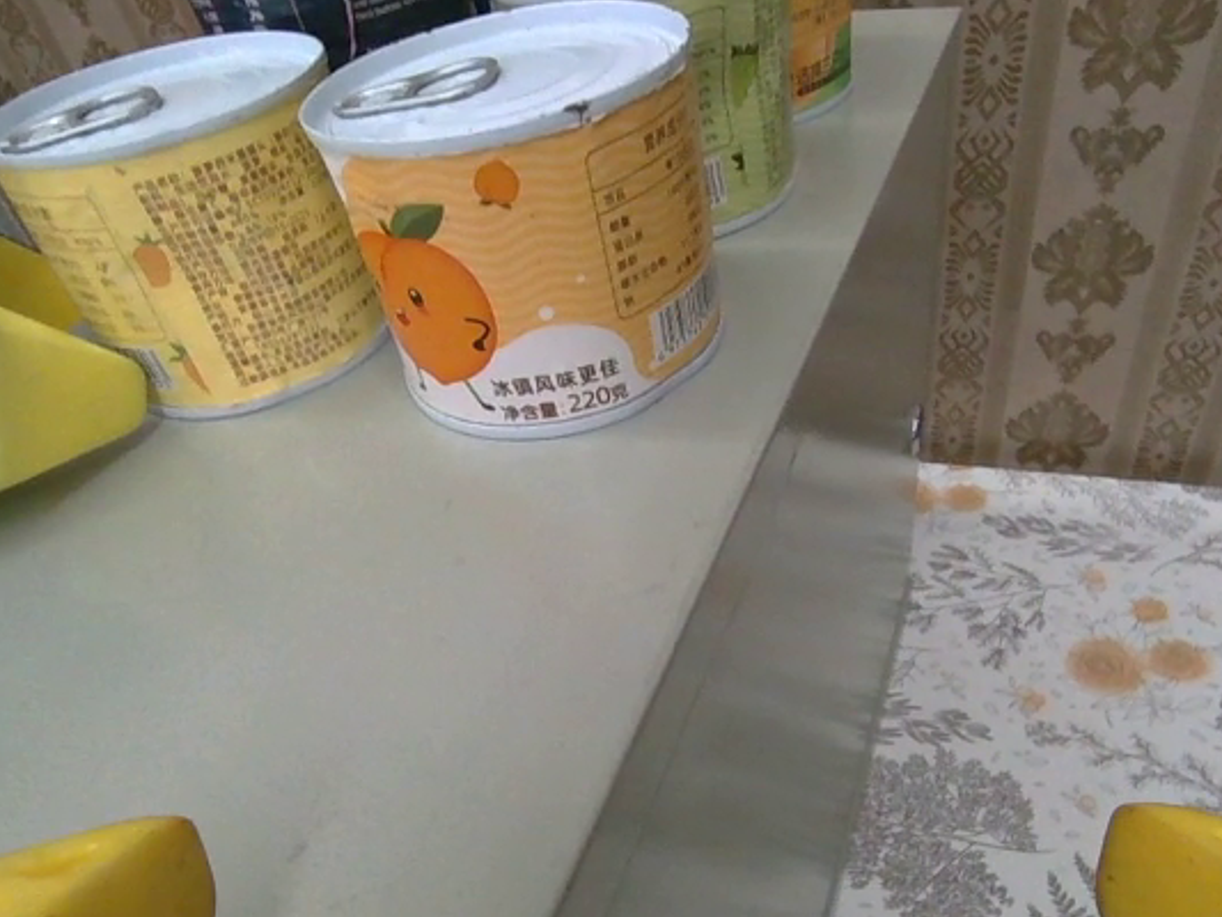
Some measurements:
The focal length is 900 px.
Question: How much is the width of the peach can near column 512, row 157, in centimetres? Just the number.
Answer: 6.5

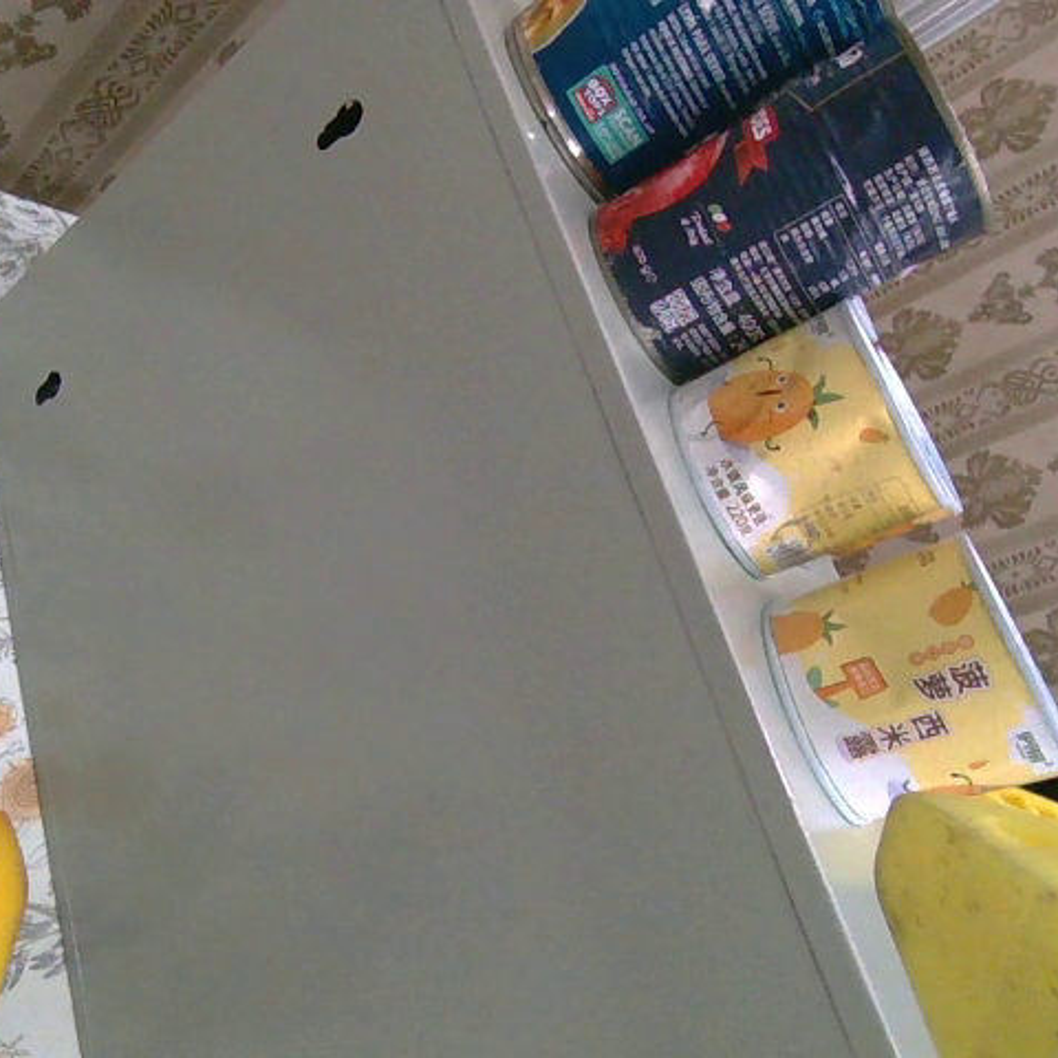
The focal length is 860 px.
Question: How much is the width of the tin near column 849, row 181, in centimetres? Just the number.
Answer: 6.6

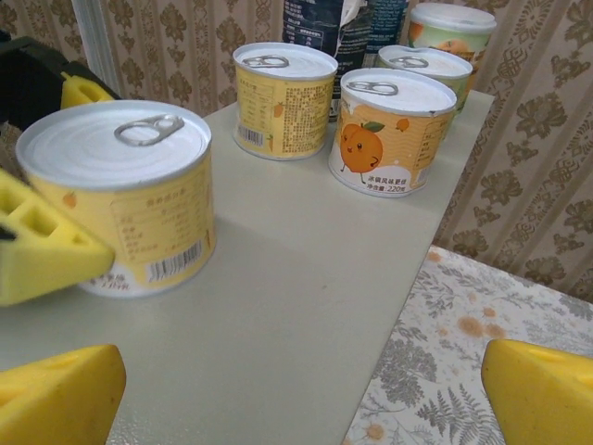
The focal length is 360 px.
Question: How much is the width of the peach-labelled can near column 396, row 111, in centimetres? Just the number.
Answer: 6.7

